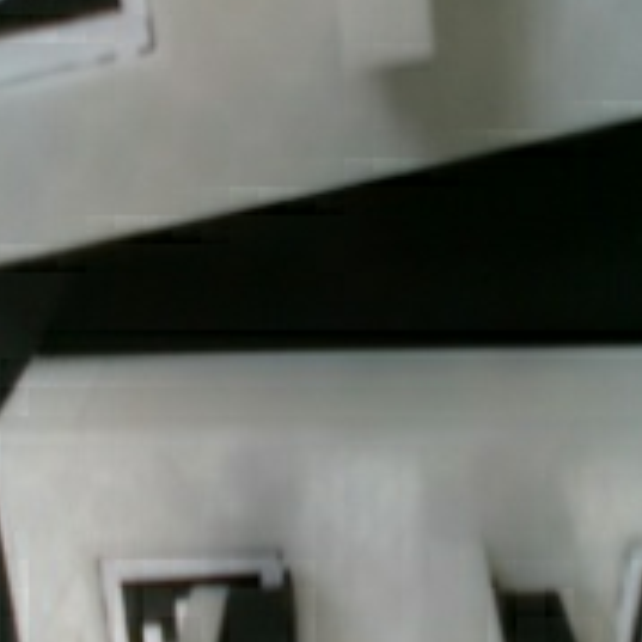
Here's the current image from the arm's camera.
* **estimated depth of point (285, 159):** 6.7 cm
* **point (356, 353) z-depth:** 8.4 cm
* **range to point (281, 396):** 7.4 cm
* **distance between point (288, 360) and point (356, 353):** 1.0 cm
